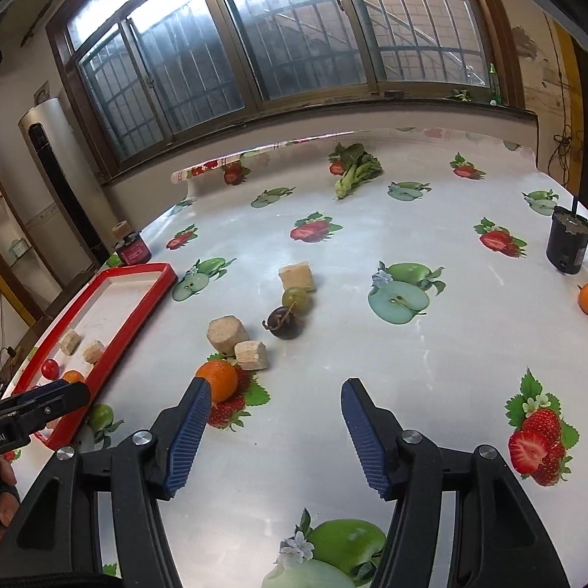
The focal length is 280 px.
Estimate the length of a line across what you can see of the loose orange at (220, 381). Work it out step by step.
Physical span ≈ 3.5 cm
Edges: (209, 360), (229, 397)
Apparent span = √((229 - 209)² + (397 - 360)²) = 42 px
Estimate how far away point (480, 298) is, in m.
0.217
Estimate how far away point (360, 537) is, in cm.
12.3
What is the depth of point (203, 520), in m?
0.154
